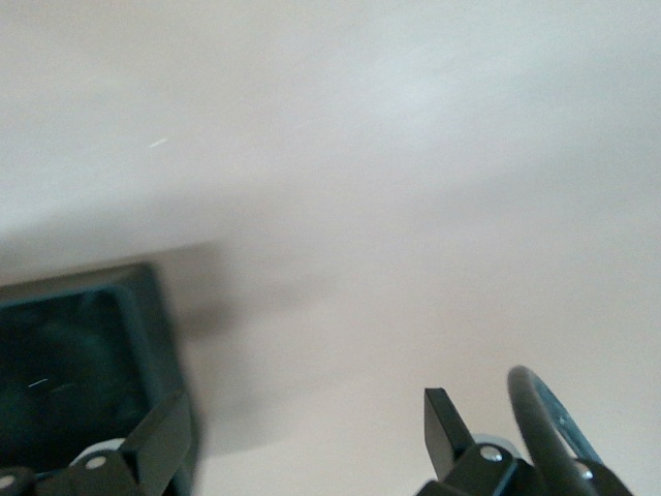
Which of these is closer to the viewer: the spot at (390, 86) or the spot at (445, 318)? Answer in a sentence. Between the spot at (445, 318) and the spot at (390, 86), the nearer to the camera turns out to be the spot at (390, 86).
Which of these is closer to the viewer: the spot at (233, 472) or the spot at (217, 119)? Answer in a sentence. Between the spot at (217, 119) and the spot at (233, 472), the nearer to the camera turns out to be the spot at (217, 119).
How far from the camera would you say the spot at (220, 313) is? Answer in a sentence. The distance from the camera to the spot at (220, 313) is 415 mm.
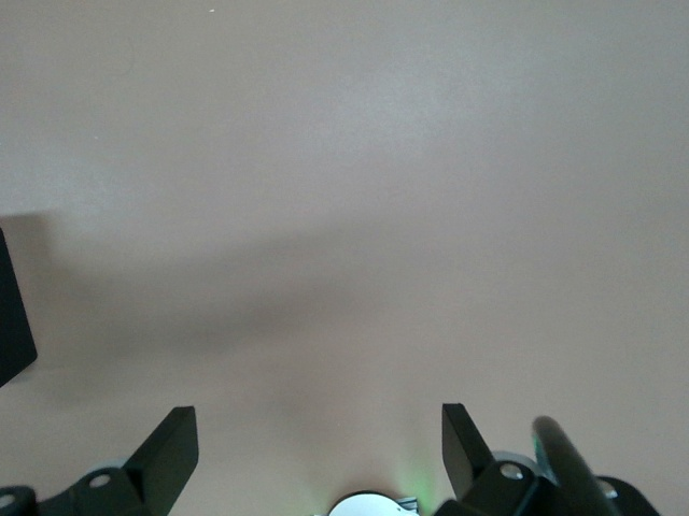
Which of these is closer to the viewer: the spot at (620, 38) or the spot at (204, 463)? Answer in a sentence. Between the spot at (204, 463) and the spot at (620, 38), the nearer to the camera turns out to be the spot at (620, 38).
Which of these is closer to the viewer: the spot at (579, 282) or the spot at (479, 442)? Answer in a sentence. Between the spot at (479, 442) and the spot at (579, 282), the nearer to the camera turns out to be the spot at (479, 442).
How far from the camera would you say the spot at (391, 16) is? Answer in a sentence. The distance from the camera to the spot at (391, 16) is 549 mm.
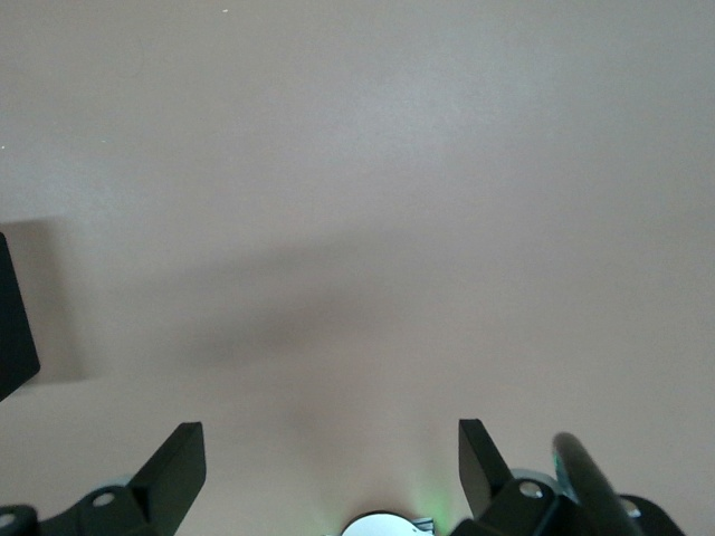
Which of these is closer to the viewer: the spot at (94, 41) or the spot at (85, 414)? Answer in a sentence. Between the spot at (85, 414) and the spot at (94, 41), the nearer to the camera turns out to be the spot at (94, 41).
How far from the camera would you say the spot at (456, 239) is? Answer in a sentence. The distance from the camera to the spot at (456, 239) is 611 mm.
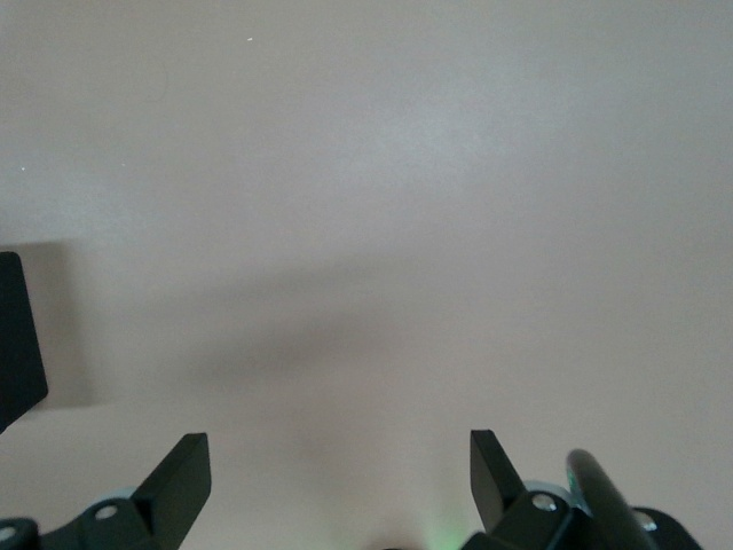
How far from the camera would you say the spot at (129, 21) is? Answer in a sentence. The distance from the camera to the spot at (129, 21) is 566 mm.
